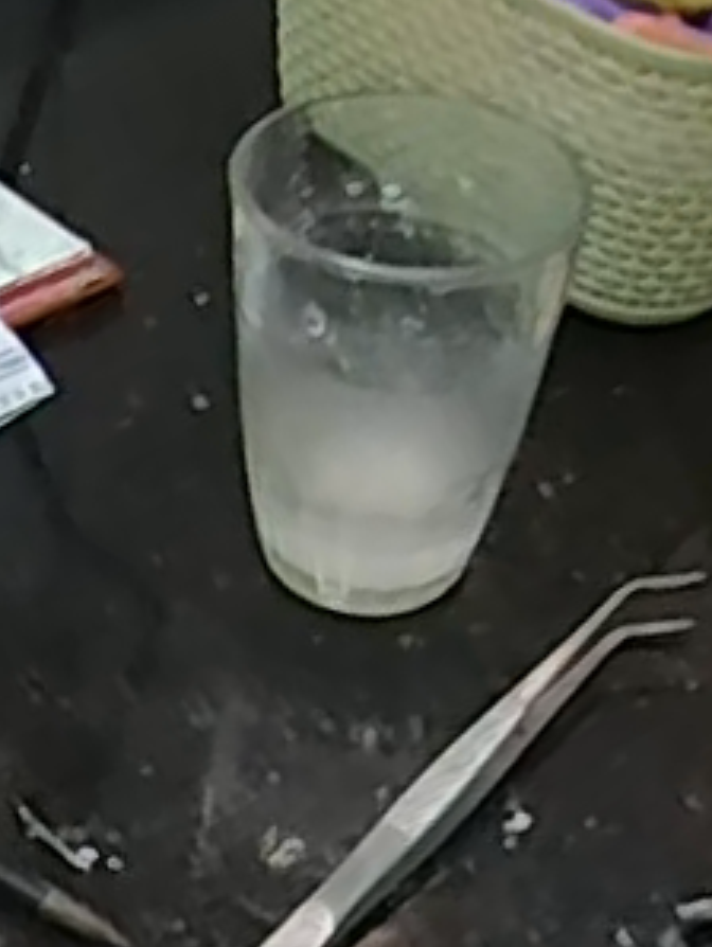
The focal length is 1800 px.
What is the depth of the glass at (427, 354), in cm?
36.9
